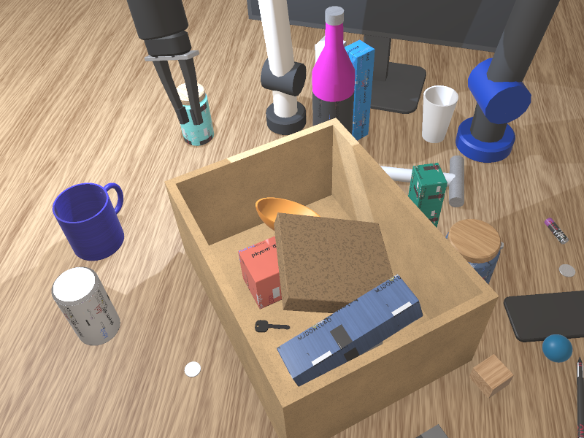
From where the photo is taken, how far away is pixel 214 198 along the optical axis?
0.917 meters

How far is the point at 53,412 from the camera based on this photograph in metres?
0.807

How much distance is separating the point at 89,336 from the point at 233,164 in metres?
0.337

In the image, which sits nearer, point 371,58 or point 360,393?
point 360,393

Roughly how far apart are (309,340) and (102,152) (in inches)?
26.67

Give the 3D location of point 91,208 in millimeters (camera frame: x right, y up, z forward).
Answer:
(-356, 19, 1008)

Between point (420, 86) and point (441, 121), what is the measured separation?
18.8 cm

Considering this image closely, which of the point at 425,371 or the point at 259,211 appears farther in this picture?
the point at 259,211

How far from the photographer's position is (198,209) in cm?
91.8

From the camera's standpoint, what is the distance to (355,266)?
30.45 inches

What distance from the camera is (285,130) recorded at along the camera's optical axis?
1.162m

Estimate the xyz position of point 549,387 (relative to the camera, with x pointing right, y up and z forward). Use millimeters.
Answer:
(362, -237, 801)

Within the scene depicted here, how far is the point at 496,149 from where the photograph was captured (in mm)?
1073

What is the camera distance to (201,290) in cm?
93.3

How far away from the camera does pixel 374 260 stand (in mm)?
790

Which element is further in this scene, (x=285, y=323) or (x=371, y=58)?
(x=371, y=58)

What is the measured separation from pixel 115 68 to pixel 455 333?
3.385 feet
